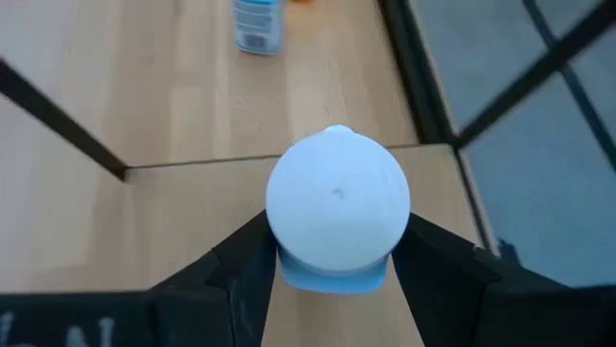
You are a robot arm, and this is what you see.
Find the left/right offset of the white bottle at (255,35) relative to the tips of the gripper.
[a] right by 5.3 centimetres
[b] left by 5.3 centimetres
b
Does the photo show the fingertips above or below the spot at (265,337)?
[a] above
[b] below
a
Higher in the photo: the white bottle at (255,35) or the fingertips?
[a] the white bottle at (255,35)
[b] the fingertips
a
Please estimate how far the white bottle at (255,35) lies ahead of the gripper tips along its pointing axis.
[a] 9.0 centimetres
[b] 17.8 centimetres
b
